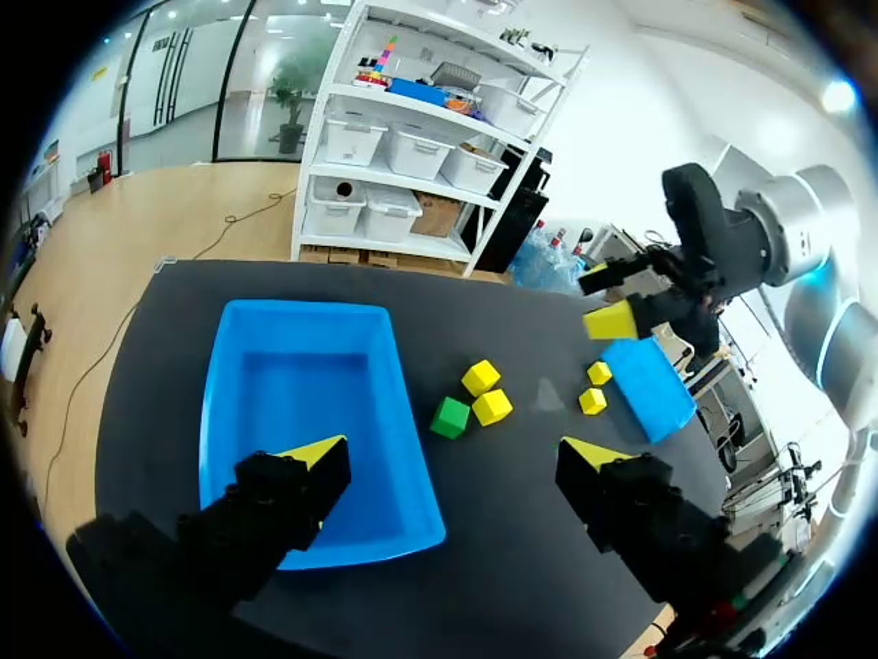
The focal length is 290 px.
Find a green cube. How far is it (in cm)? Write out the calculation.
Position in the image: (449, 422)
Opposite edges: (436, 411), (466, 426)
Span in pixels = sqrt((466 - 436)**2 + (426 - 411)**2) = 34 px
True span ~ 3.5 cm
Depth = focal length * true span / span in pixels = 290 * 3.5 / 34 = 29.9 cm
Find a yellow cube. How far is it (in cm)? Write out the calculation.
Position in the image: (491, 405)
Opposite edges: (476, 416), (507, 398)
Span in pixels = sqrt((507 - 476)**2 + (416 - 398)**2) = 36 px
True span ~ 4.2 cm
Depth = focal length * true span / span in pixels = 290 * 4.2 / 36 = 33.8 cm
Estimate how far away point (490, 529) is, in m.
0.244
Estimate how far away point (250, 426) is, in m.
0.214
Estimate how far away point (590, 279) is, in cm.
26.9
